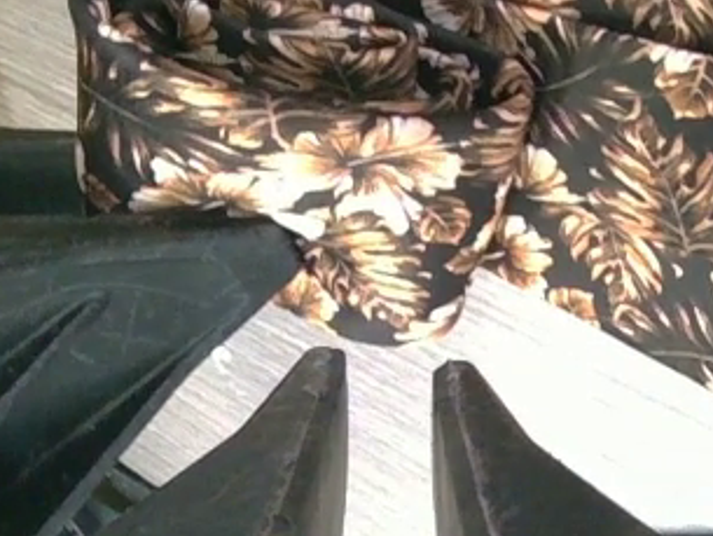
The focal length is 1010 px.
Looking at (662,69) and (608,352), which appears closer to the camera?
(662,69)

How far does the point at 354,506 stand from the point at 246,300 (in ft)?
0.42

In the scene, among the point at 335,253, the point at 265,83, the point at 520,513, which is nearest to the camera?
the point at 520,513

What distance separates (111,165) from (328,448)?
0.07m

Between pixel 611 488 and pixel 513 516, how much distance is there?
0.14m

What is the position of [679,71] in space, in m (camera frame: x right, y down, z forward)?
(0.047, -0.029, 0.146)

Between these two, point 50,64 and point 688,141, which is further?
point 50,64

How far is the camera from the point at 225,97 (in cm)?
14.7

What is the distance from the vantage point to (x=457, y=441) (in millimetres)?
107

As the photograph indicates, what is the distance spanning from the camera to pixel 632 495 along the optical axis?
0.21m

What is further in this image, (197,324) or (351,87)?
(197,324)

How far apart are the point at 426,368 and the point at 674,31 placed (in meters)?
0.11

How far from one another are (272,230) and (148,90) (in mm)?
34

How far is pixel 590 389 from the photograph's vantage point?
0.20 meters

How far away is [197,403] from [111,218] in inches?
6.21

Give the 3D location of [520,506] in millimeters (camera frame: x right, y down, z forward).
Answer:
(15, 21, 89)

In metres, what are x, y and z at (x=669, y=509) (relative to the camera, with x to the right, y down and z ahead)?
(0.066, 0.051, 0.209)

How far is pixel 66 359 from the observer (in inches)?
6.59

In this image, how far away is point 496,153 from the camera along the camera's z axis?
16.0cm

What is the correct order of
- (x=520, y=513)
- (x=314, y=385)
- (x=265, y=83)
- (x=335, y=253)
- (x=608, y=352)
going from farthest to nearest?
(x=608, y=352), (x=335, y=253), (x=265, y=83), (x=314, y=385), (x=520, y=513)

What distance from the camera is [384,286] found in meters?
0.18

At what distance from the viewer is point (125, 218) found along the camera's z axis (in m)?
0.17

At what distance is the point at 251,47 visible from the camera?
0.15 m
